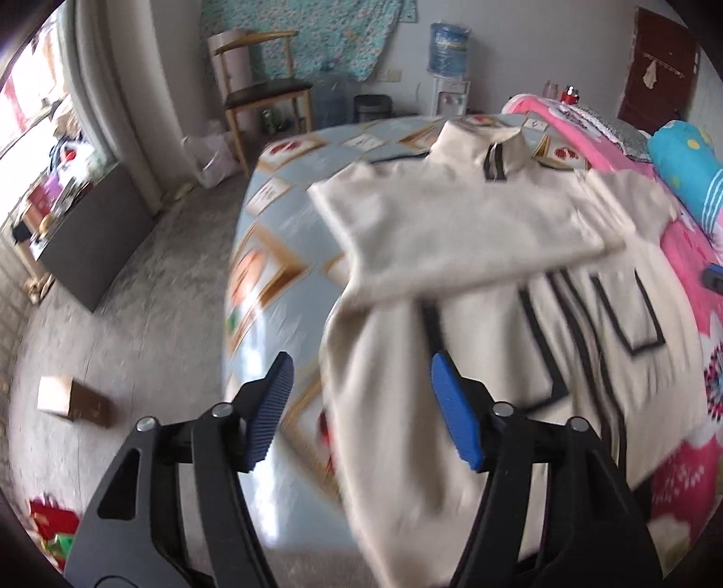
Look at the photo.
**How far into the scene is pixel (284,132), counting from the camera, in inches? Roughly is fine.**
About 61 in.

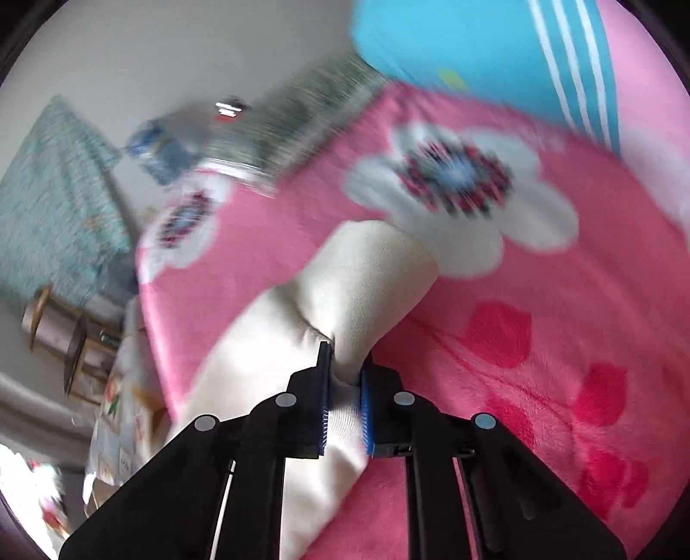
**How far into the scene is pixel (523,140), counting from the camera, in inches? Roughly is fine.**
About 9 in.

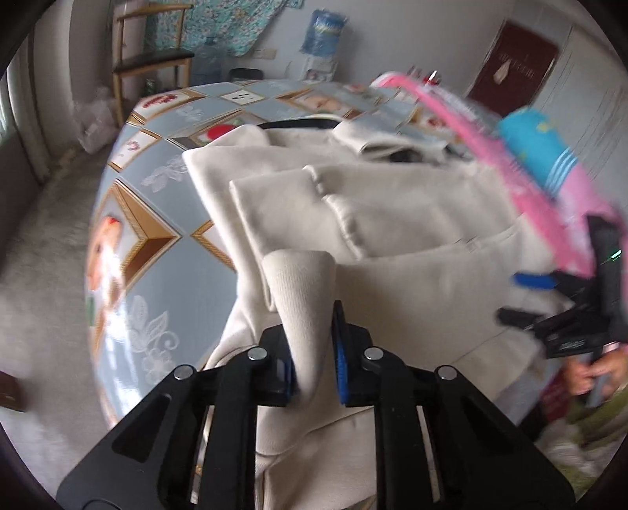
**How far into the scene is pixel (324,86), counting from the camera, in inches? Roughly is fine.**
About 18 in.

